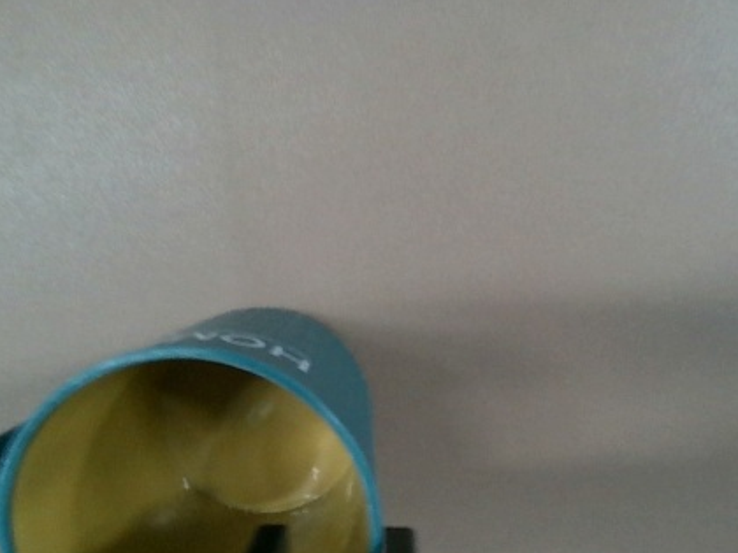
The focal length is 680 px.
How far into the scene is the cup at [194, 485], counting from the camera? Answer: 23 cm
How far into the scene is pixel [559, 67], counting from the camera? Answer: 22 cm
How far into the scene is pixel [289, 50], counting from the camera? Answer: 23 cm
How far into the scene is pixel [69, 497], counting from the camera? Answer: 16 cm
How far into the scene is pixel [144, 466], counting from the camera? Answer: 21 cm
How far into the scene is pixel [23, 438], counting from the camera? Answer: 14 cm
